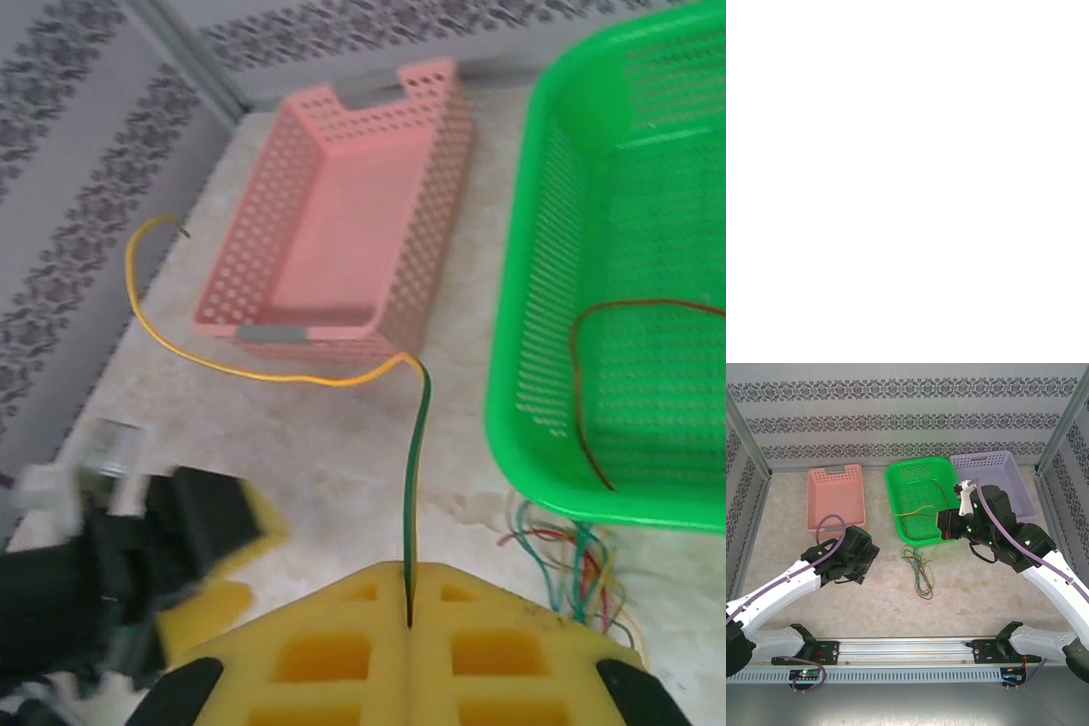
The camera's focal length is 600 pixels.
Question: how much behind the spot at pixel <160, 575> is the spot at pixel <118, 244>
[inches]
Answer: 21.2

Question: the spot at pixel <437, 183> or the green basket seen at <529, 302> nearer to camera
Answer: green basket seen at <529, 302>

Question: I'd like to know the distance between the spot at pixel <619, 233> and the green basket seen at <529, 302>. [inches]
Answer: 5.5

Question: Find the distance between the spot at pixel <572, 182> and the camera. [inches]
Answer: 18.6

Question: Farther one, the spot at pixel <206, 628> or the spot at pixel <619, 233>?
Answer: spot at pixel <619, 233>

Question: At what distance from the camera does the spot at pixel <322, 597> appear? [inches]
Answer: 3.1

